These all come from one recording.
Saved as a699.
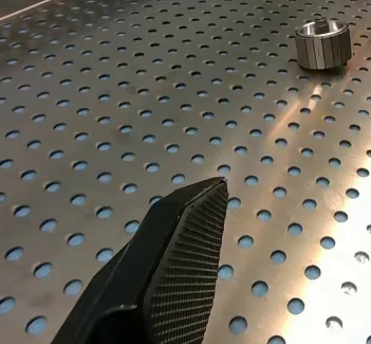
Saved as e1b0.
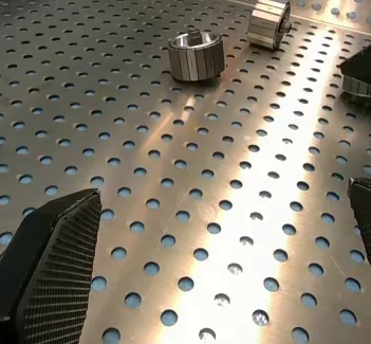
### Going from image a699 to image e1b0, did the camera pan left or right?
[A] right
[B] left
[A]

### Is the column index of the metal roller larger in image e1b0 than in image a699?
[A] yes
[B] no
[B]

